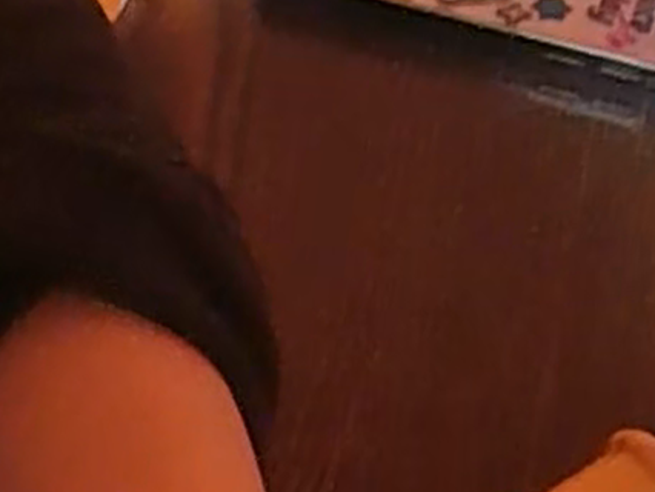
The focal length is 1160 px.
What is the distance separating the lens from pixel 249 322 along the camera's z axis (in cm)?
16.2

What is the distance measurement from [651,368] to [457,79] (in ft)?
0.283

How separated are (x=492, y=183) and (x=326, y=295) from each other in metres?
0.047

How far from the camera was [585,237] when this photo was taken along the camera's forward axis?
247mm

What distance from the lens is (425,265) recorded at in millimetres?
241

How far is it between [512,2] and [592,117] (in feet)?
0.113

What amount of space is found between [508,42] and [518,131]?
26 millimetres

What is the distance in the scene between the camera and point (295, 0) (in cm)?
28.9

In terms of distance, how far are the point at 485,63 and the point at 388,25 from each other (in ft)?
0.085

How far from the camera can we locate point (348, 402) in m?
0.222

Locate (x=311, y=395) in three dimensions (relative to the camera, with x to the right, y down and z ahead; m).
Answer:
(-0.003, 0.029, 0.221)

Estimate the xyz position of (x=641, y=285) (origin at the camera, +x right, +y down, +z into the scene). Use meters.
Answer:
(0.066, 0.008, 0.241)

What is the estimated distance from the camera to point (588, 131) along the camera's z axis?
264 millimetres

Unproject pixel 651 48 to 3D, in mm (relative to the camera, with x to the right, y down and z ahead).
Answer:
(75, -46, 268)

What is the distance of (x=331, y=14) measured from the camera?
0.942 feet

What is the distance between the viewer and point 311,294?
23.5 cm

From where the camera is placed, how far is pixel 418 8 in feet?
0.914
